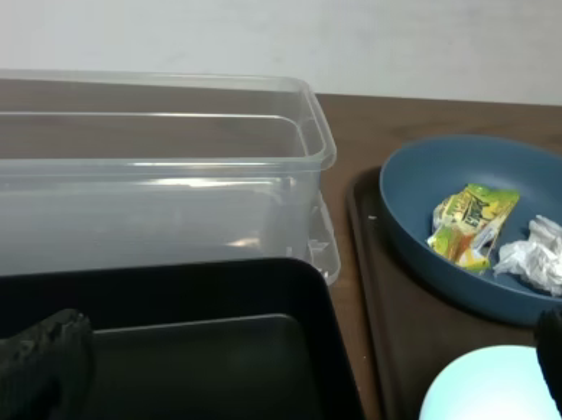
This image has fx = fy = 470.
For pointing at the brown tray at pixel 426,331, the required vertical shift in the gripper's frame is down.
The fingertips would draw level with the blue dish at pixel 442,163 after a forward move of 31.1 cm.
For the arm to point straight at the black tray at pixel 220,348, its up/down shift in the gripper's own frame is 14.6 cm down.
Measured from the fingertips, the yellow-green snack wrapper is 31.6 cm away.
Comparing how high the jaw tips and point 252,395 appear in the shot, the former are higher.
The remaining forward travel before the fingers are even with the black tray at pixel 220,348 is 13.1 cm.
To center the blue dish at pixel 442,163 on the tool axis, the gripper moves 11.7 cm to the right and 11.1 cm down.
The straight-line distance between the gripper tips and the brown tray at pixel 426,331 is 23.1 cm.
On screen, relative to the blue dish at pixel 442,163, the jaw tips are lower.
